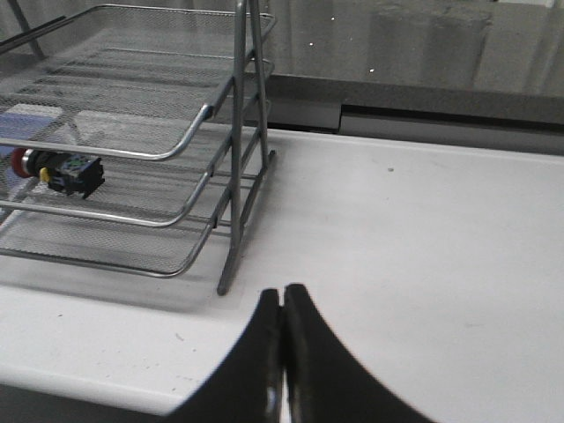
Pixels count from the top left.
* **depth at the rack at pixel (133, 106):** 42cm
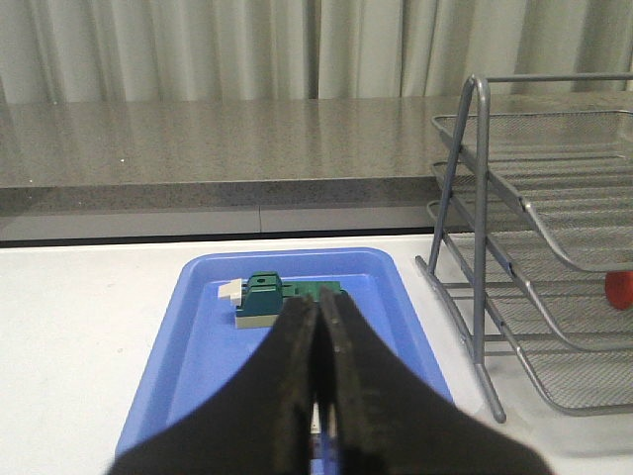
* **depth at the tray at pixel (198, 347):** 50cm
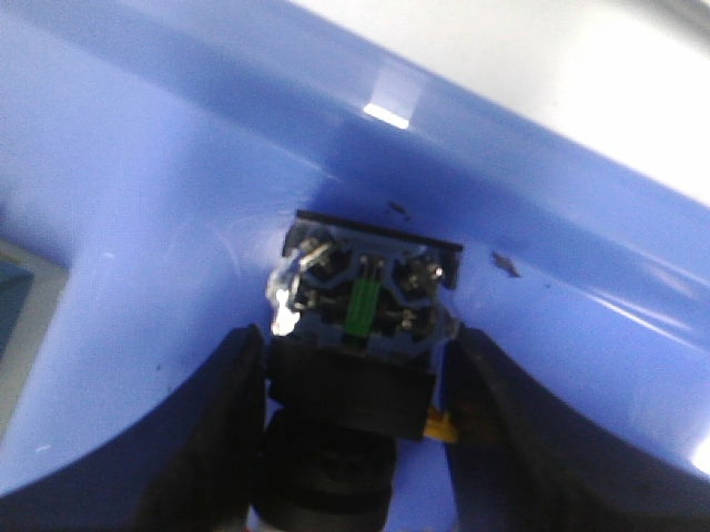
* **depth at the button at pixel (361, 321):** 11cm
